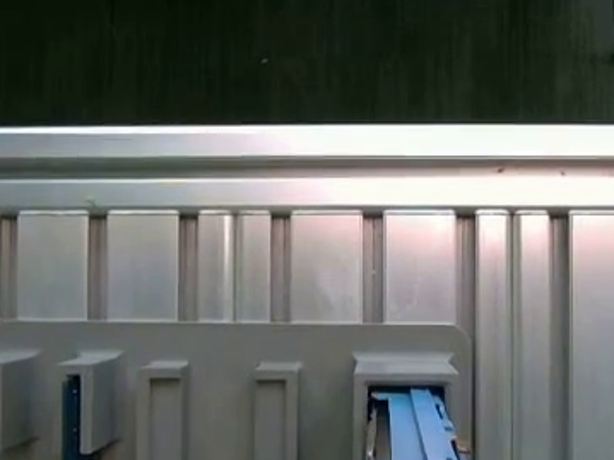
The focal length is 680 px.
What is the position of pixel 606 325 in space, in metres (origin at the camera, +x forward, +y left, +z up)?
(0.274, -0.127, -0.041)

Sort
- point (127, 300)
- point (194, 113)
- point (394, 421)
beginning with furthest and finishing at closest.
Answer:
1. point (194, 113)
2. point (127, 300)
3. point (394, 421)

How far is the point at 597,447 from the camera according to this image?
27.1 centimetres

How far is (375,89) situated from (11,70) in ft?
1.98

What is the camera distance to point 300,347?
280mm

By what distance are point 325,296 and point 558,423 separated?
11.3 centimetres

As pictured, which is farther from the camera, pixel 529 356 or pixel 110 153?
pixel 110 153

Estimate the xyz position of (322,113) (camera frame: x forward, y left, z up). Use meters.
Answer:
(1.116, -0.027, 0.188)

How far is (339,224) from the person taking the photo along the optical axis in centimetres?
29.0

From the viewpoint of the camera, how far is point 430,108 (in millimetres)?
1098

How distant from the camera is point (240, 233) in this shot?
29.4 centimetres

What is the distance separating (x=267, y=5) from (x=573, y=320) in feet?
3.19

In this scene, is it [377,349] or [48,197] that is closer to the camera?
[377,349]

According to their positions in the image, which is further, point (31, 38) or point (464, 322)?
point (31, 38)

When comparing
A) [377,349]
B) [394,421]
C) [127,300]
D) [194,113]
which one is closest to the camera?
[394,421]

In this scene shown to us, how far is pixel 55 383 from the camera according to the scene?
0.952 ft

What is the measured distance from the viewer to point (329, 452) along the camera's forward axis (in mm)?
274

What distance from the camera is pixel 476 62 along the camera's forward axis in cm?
109.8

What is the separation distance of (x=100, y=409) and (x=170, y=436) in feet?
0.10

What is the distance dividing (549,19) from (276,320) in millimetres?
981

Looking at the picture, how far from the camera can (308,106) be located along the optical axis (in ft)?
3.67

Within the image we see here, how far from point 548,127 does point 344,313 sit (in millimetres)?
118

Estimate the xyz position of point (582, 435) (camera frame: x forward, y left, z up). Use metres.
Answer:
(0.272, -0.117, -0.087)
